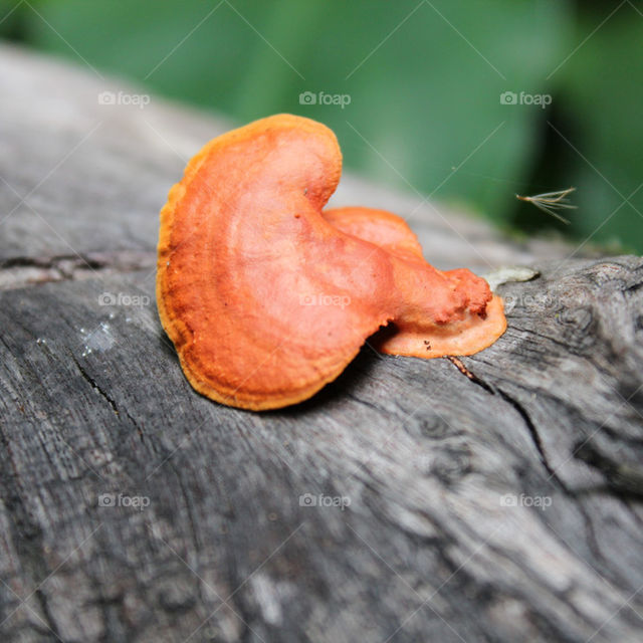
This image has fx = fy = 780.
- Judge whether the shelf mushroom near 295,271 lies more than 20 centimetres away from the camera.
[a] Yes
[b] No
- [b]
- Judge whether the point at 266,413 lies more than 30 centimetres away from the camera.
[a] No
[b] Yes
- [a]
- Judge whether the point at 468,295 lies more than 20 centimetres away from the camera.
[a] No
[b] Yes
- [a]
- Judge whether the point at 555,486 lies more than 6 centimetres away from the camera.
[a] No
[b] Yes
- [b]
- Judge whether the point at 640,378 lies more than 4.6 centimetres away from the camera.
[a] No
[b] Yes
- [b]
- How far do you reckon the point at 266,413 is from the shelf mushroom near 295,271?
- 0.021 metres
